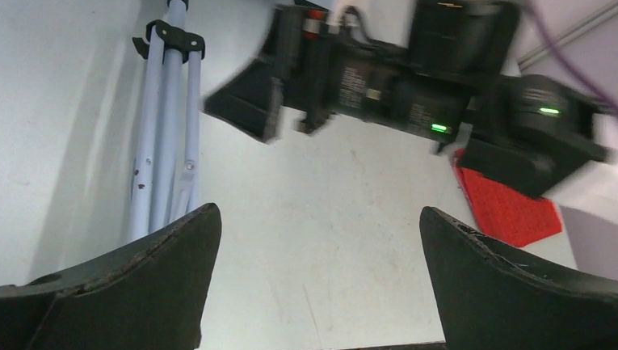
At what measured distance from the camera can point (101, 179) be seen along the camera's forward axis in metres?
0.35

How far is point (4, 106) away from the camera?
0.33 m

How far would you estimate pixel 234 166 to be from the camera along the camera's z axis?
0.42 meters

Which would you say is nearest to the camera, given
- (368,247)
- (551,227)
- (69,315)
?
(69,315)

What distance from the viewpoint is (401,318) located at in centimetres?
46.6

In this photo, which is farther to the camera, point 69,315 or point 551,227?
point 551,227

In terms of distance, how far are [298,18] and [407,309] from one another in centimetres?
40.6

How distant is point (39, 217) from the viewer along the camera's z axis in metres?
0.31

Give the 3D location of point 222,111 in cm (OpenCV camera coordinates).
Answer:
(-7.2, -5.3, 29.3)

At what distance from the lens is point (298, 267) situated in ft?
1.37

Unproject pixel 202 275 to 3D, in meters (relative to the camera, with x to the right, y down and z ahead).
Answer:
(-0.039, 0.037, 0.129)

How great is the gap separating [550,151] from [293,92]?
0.18m

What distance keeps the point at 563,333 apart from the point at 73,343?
89 millimetres

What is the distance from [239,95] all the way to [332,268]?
0.26m

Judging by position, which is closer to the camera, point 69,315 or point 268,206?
point 69,315

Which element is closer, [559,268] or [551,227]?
[559,268]

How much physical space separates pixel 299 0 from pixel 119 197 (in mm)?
419

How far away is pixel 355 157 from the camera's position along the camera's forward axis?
52.4cm

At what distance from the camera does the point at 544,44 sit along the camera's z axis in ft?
2.98

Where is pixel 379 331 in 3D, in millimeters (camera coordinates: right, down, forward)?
(91, 201, 443)

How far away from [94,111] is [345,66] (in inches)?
10.70

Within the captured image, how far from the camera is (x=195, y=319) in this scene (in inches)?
4.84

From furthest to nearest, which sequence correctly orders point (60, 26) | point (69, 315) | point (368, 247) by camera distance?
point (368, 247) → point (60, 26) → point (69, 315)
